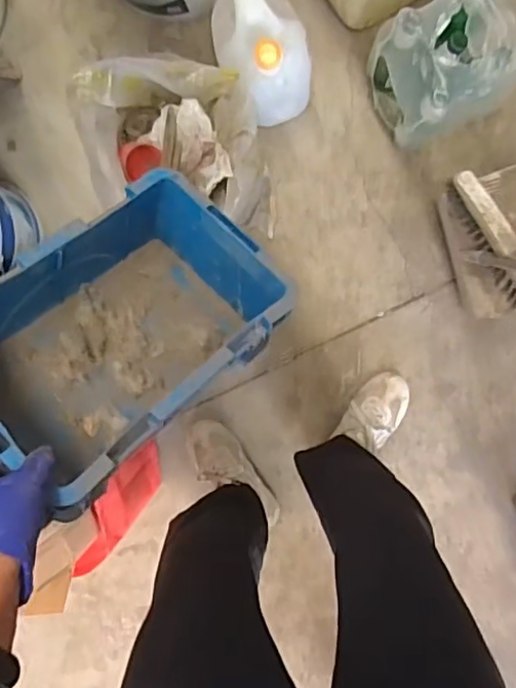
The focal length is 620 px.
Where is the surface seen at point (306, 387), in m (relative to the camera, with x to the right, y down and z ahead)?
(0.097, 0.087, 1.230)

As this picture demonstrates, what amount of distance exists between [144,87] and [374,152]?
0.437 meters

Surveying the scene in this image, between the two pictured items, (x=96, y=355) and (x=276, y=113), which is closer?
(x=96, y=355)

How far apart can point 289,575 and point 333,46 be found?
41.47 inches

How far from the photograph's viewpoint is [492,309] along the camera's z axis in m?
1.069

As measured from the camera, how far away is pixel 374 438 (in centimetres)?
116.6

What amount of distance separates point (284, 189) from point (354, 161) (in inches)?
5.57

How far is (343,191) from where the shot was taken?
116.9cm

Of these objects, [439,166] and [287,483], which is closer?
[439,166]

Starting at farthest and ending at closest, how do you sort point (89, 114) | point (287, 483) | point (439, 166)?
point (287, 483)
point (439, 166)
point (89, 114)

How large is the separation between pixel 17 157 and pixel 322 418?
78.7cm

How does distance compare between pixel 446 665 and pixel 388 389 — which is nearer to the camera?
pixel 446 665

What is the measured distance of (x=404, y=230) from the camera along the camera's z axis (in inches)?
46.36

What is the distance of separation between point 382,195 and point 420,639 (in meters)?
0.798

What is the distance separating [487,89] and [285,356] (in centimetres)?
59.3

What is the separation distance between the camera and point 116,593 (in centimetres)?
135.9

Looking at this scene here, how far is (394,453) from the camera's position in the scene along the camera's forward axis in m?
1.233

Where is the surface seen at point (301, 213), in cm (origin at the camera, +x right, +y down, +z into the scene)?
(8.2, -24.9, 117.0)

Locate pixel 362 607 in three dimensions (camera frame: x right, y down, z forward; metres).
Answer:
(0.117, 0.294, 0.683)

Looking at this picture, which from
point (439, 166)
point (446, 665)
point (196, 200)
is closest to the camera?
point (446, 665)

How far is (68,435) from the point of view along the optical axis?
665mm

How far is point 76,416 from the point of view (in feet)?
2.219

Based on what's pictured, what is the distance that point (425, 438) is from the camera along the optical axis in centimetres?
123.7
